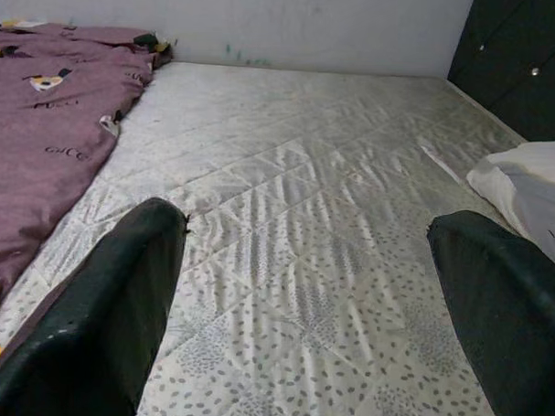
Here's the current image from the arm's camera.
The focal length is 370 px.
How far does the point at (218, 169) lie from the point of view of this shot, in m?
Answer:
0.802
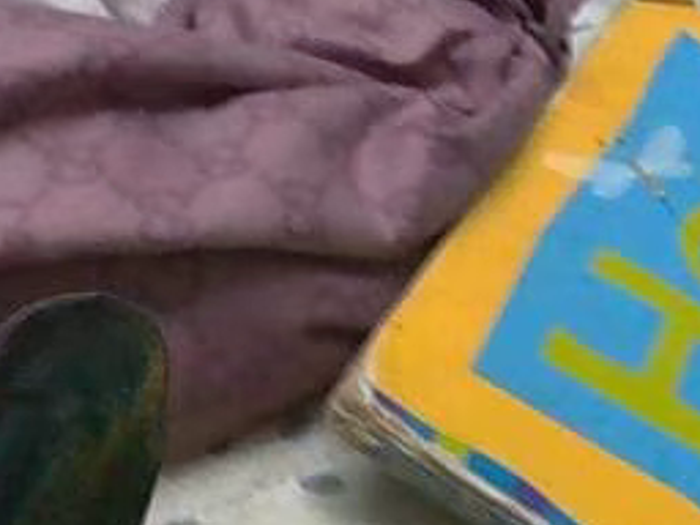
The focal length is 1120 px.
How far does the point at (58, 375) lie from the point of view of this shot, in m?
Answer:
0.082
